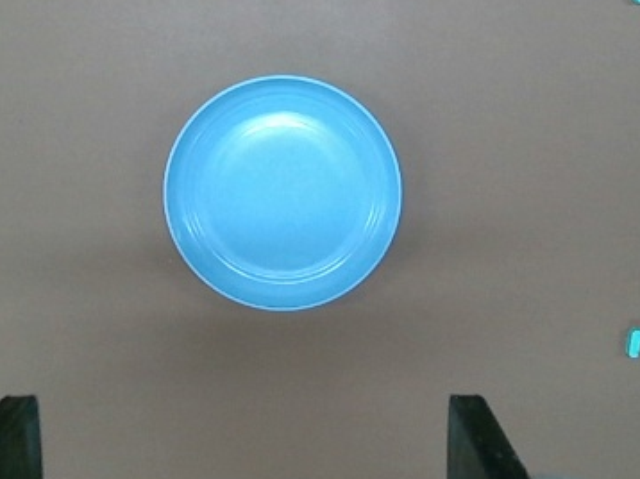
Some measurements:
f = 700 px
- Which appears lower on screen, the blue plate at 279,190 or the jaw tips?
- The jaw tips
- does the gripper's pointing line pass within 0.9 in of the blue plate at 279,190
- Yes
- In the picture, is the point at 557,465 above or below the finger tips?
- Below
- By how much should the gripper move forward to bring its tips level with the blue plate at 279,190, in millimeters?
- 432 mm
